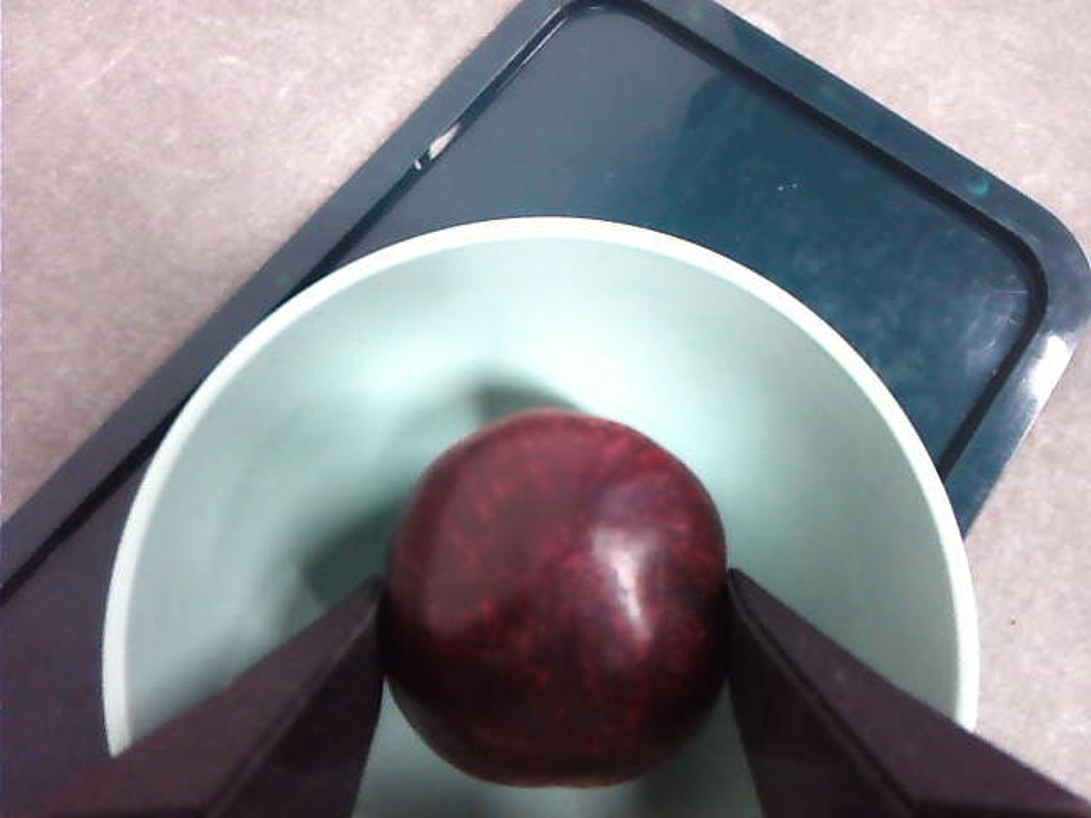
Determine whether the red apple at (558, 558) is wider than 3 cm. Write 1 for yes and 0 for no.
1
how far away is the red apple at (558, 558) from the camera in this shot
Close to 10 cm.
